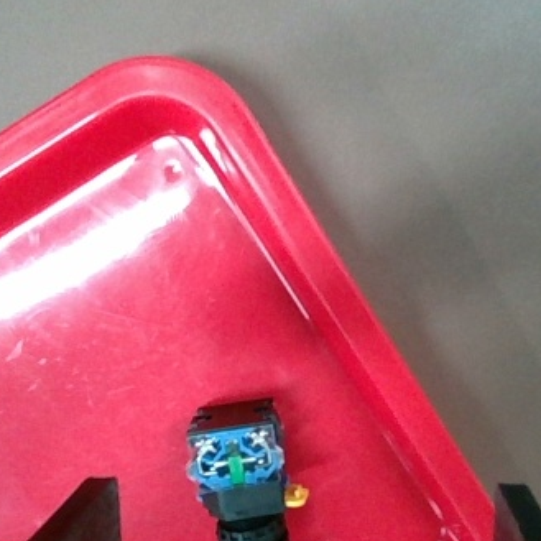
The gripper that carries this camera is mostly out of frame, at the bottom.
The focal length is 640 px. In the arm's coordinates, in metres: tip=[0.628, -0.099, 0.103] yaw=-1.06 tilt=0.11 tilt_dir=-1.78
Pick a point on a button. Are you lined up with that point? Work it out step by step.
Button: pixel (239, 489)
Going straight down, the gripper lands at: (303, 389)
Error right in the picture ≈ -0.026 m
Error up in the picture ≈ -0.029 m
Picture right, in the arm's axes = (cos(yaw), sin(yaw)) = (cos(-1.06), sin(-1.06)) = (0.489, -0.872)
Picture up, in the arm's axes = (-sin(yaw), cos(yaw)) = (0.872, 0.489)
Move = error right × picture right + error up × picture up = -0.026 × (0.489, -0.872) + (-0.029) × (0.872, 0.489) = (-0.038, 0.008) m
Goal = tip + move = (0.628, -0.099) + (-0.038, 0.008) = (0.590, -0.091) m
Length of the move = √((-0.038)² + 0.008²) = 0.039 m
Lined up (within 0.02 m)? 0.039 ≥ 0.02, so no
